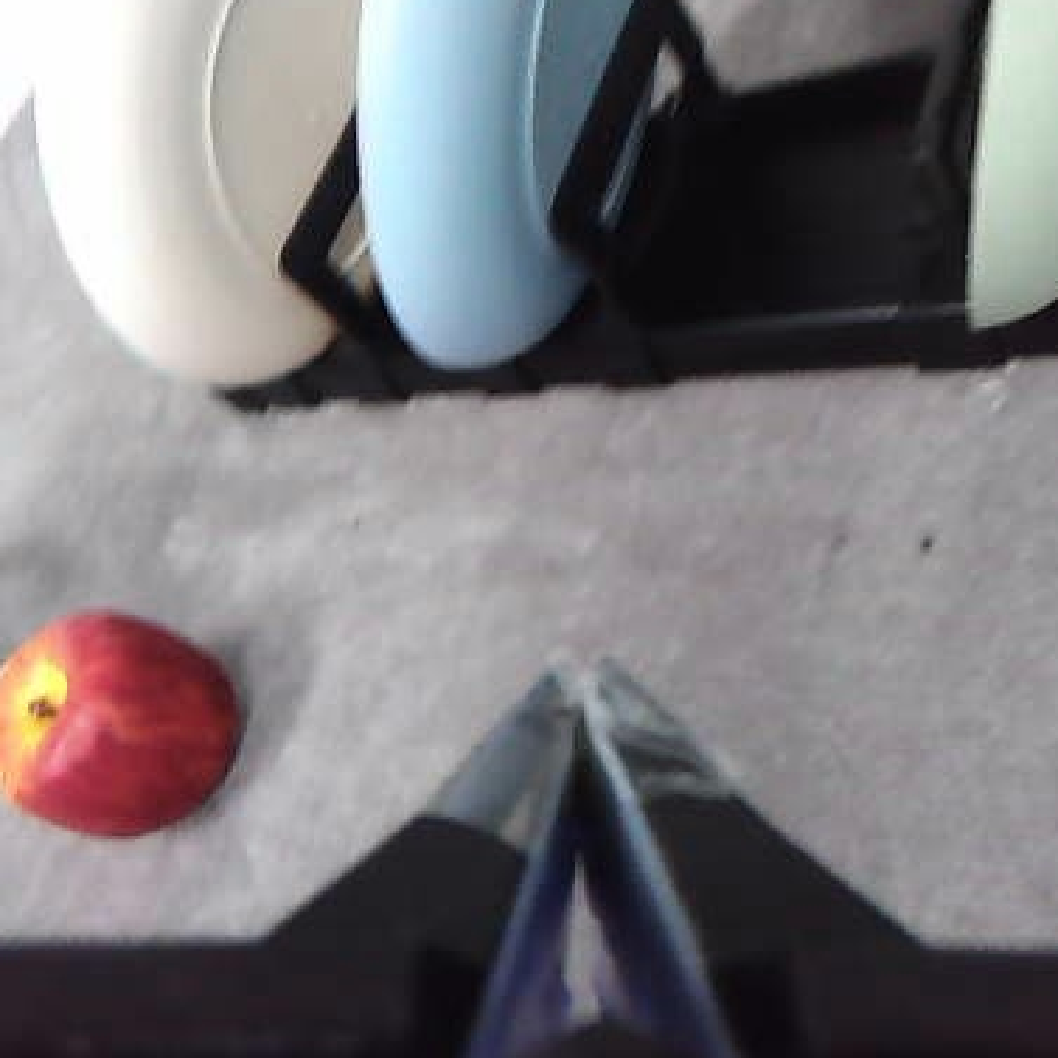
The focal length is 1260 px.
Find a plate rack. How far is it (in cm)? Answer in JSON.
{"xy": [843, 206], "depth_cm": 40.7}
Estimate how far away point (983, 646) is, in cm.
30.5
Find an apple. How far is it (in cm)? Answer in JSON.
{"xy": [110, 722], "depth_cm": 38.9}
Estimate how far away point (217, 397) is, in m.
0.567
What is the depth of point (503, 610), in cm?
39.9
